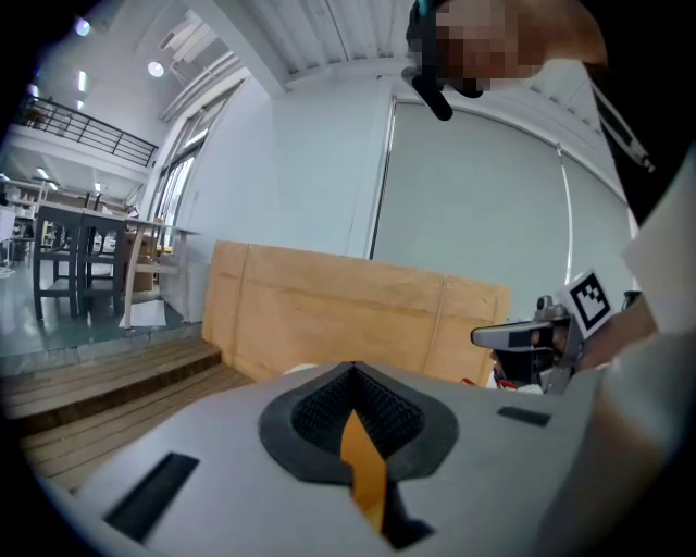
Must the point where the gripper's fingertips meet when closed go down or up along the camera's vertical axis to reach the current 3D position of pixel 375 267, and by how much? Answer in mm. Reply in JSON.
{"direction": "up", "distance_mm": 112}

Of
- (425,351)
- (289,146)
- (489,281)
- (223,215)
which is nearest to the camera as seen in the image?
(425,351)

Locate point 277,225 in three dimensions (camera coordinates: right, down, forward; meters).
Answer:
(-0.497, -0.360, 1.035)

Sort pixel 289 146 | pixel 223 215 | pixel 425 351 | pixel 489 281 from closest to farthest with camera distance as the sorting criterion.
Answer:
pixel 425 351, pixel 489 281, pixel 289 146, pixel 223 215

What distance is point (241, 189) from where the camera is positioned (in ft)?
3.730

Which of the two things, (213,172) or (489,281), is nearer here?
(489,281)

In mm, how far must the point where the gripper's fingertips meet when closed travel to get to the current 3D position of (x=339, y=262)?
771

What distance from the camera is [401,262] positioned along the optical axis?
1.034m

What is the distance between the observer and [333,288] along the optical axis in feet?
2.848

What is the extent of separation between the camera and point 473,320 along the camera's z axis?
71.2cm

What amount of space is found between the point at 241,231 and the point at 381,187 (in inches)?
42.93

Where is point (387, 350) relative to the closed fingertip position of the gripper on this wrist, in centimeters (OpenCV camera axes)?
(18.5, 32.5, 69.1)

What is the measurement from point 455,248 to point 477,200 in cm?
40.6

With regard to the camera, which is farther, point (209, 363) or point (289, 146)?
point (289, 146)

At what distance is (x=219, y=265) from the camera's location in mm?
1033

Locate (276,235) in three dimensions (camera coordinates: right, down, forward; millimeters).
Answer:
(-500, -291, 1035)

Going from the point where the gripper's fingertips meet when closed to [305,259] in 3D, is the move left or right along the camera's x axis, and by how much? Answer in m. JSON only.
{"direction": "left", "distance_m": 0.268}

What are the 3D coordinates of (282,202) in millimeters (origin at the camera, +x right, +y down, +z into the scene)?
(-477, -527, 1032)

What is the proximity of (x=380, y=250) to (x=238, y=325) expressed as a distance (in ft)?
3.581

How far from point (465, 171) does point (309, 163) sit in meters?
1.130

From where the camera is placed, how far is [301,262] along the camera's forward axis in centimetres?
91.4

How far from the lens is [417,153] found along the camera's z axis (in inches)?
39.25

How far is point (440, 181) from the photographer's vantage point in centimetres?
96.5

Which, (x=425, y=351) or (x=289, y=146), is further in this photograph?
(x=289, y=146)

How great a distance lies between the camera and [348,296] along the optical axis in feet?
2.786

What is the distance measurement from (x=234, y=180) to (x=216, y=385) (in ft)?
5.370

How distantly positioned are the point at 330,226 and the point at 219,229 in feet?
3.530
